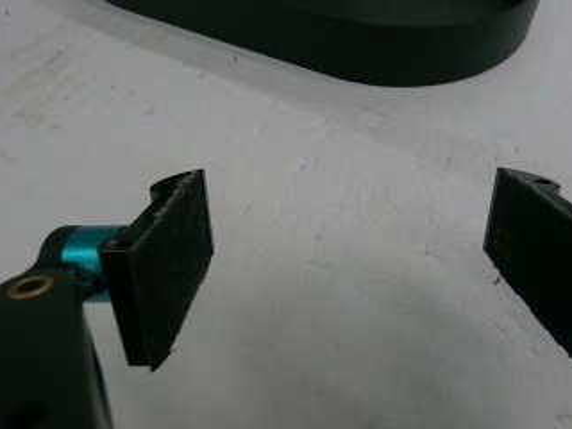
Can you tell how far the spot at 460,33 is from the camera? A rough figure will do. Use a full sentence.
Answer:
The spot at 460,33 sits 16 centimetres from the camera.
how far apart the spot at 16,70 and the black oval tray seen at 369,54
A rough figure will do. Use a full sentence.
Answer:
The Euclidean distance from the spot at 16,70 to the black oval tray seen at 369,54 measures 18 centimetres.
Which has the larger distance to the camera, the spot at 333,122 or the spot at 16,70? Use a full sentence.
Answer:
Of the spot at 333,122 and the spot at 16,70, the more distant from the viewpoint is the spot at 16,70.
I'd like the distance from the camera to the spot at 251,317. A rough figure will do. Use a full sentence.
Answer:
In camera coordinates, the spot at 251,317 has a depth of 12 centimetres.
